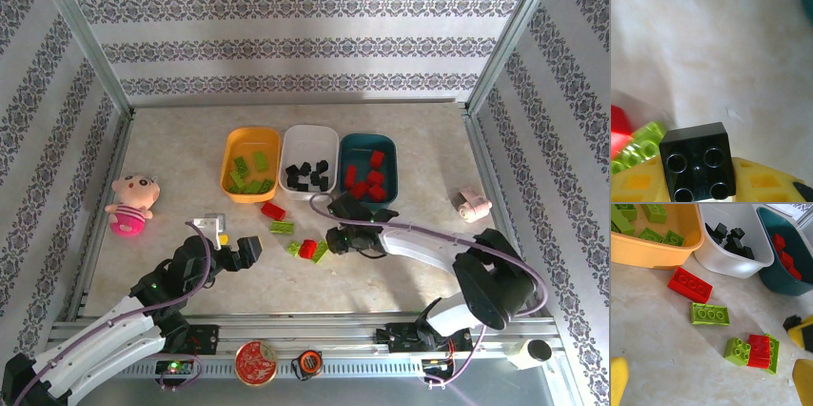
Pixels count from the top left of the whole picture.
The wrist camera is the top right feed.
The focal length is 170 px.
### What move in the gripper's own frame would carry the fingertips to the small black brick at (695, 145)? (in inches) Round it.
0 to the left, 1 up and 0 back

